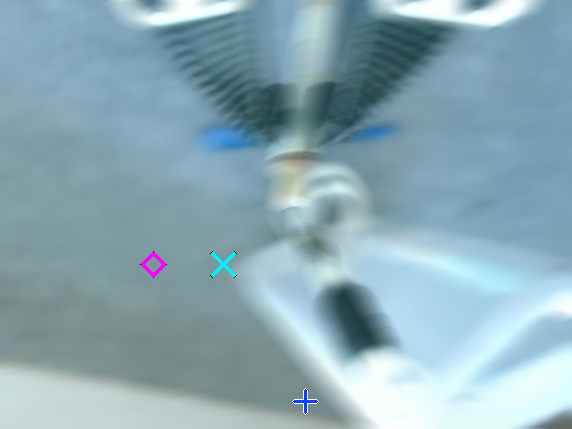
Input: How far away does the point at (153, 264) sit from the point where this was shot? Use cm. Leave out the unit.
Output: 34.2
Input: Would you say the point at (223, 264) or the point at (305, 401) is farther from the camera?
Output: point at (305, 401)
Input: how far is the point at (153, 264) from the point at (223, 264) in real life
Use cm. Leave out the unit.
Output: 6.0
